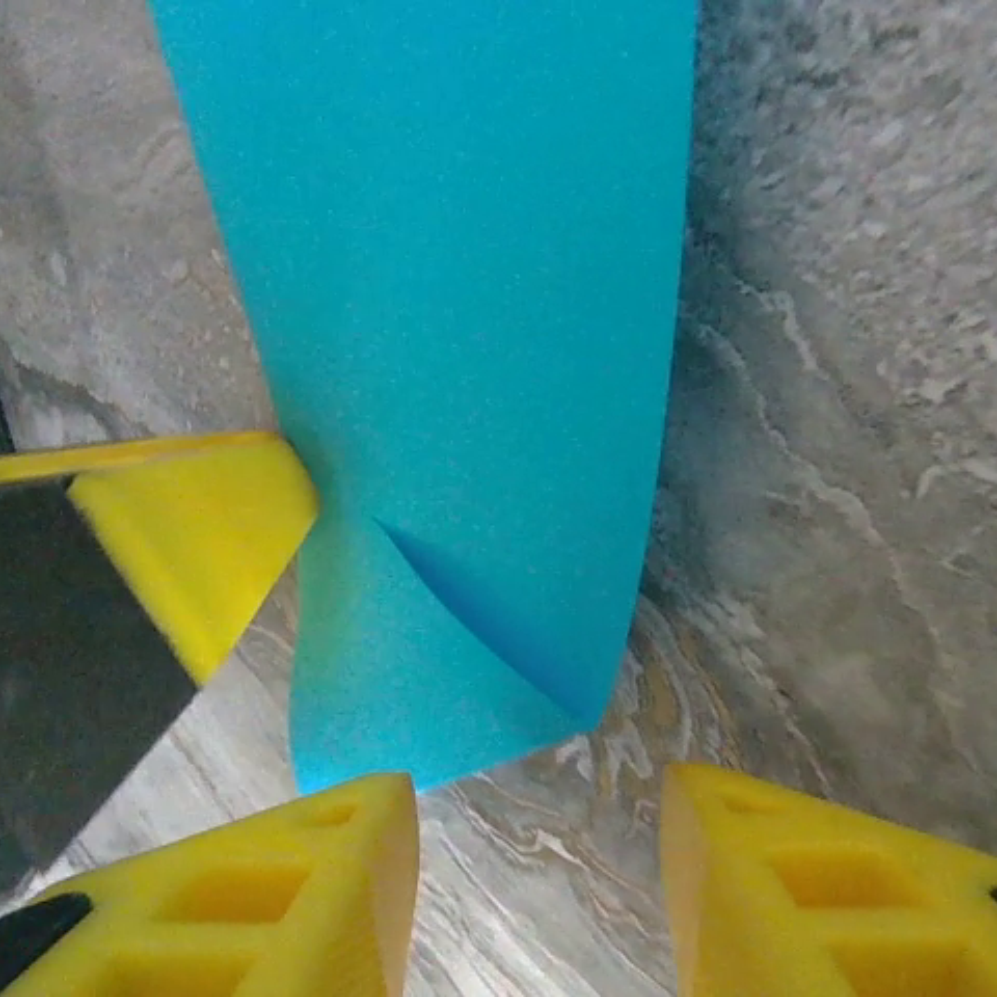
gripper to the sheet at [447, 273]: go left or go right?
[A] left [B] right
[A]
How far ahead of your fingertips is the sheet at [447, 273], counting only the way the gripper faces?
[A] 40 mm [B] 65 mm
[A]
Do the fingers need to come up or go down in the wrist cam's view to aim at the sheet at [447, 273]?
[A] up [B] down
[A]
